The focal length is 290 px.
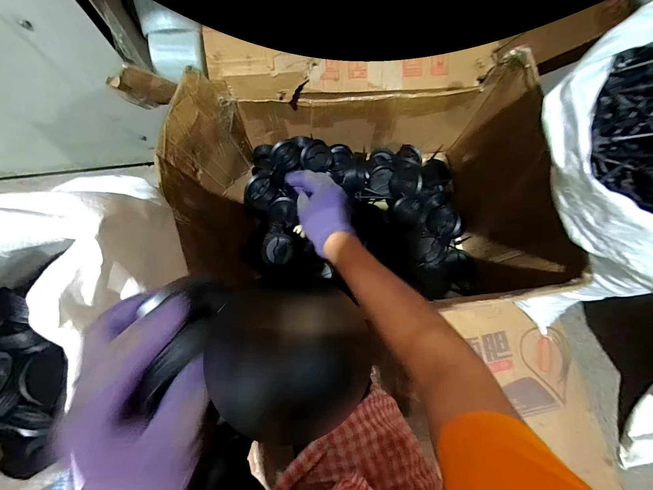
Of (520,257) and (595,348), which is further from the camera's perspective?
(595,348)

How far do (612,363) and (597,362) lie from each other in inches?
1.25

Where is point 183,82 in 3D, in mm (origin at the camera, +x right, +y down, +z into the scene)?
(-245, -279, 506)

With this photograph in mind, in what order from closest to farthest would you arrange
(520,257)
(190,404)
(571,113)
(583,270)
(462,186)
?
1. (190,404)
2. (571,113)
3. (583,270)
4. (520,257)
5. (462,186)

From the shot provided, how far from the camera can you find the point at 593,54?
0.30 metres

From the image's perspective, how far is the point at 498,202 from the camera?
2.148ft

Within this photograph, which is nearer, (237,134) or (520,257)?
(520,257)

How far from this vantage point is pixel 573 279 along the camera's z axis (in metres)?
0.43

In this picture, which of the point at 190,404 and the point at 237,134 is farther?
the point at 237,134

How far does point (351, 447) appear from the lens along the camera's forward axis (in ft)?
1.13

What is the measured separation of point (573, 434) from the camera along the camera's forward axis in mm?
691

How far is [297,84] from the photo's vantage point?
0.56 m

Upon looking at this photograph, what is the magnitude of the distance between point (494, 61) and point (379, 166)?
0.960 feet

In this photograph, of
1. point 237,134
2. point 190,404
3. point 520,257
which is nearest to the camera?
point 190,404

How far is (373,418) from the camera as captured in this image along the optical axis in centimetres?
37.8

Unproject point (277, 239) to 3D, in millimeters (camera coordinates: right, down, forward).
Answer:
(-113, -13, 679)

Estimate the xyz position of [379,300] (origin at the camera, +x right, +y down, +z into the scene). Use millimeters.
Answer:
(61, 63, 336)

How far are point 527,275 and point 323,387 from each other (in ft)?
1.90

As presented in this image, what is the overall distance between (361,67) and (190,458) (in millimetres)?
625

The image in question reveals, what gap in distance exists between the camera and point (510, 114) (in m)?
0.60

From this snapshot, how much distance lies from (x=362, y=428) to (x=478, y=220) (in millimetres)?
569

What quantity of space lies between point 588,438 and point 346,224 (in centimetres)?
82.2

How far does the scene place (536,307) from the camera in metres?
0.71
